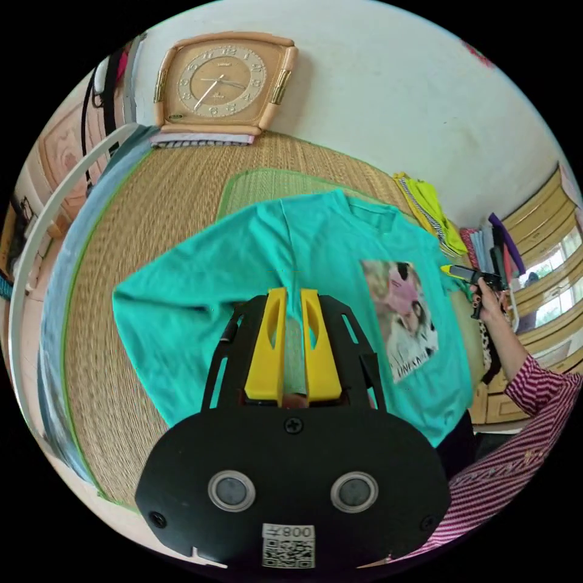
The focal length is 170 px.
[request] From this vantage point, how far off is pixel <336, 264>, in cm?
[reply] 28.7
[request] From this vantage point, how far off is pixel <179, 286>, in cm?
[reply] 18.1
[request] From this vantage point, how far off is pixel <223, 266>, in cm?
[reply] 21.9
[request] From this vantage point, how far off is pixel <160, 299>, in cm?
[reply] 16.4
